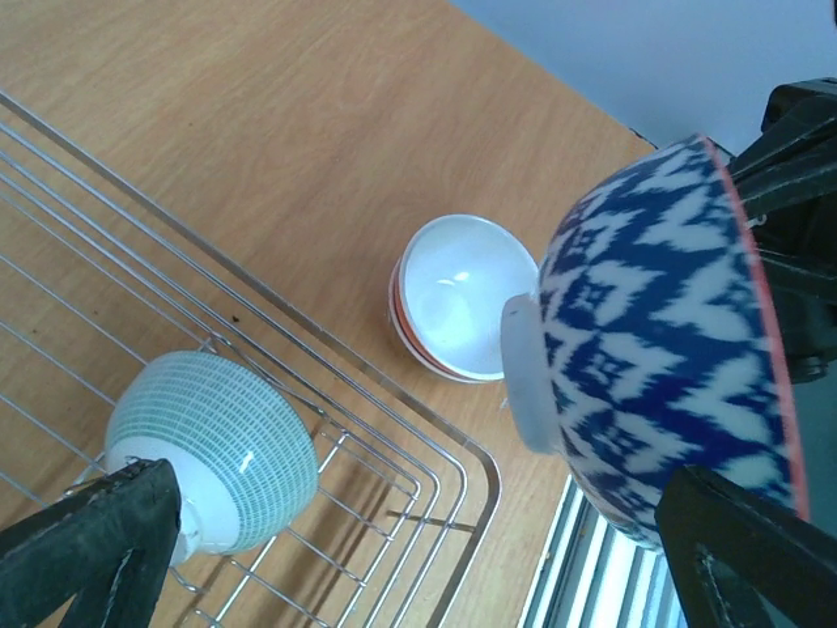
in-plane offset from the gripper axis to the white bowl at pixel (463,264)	3.2 centimetres right, 6.7 centimetres down
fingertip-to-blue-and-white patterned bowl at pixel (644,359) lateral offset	4.3 centimetres right
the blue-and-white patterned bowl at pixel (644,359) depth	9.7 centimetres
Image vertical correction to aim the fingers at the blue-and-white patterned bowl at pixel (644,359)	up
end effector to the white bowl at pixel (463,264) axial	29.3 centimetres
